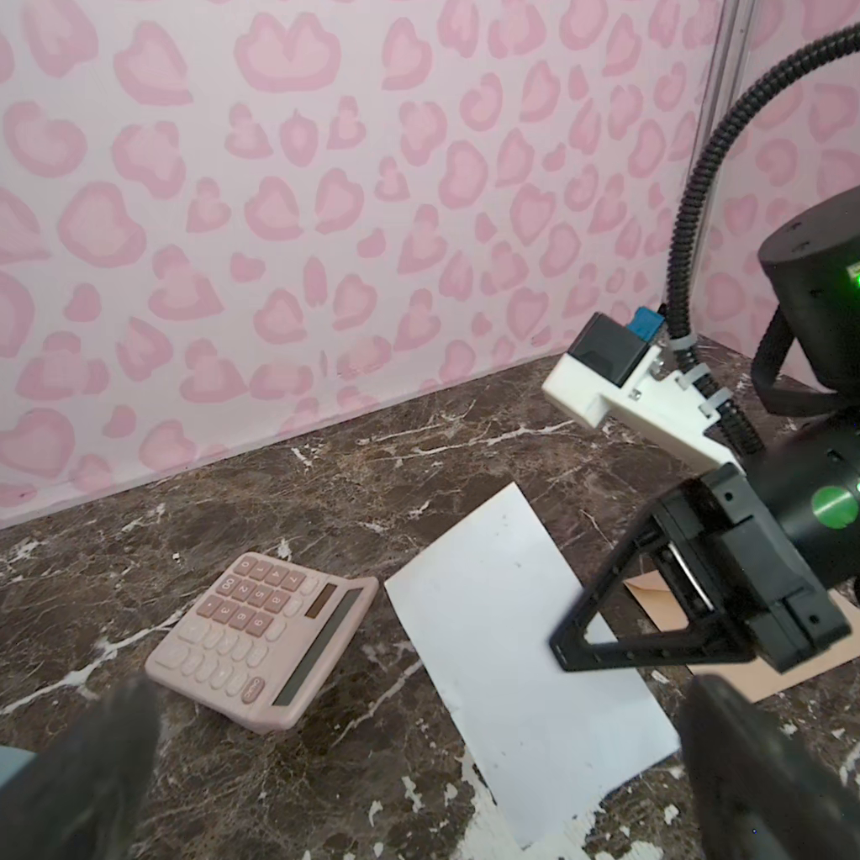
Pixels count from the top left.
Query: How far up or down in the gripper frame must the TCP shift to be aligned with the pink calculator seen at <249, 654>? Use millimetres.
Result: Down 257 mm
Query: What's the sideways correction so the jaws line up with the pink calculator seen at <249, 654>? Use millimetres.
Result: Left 116 mm
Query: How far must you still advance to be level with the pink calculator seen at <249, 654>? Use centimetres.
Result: 22.1 cm
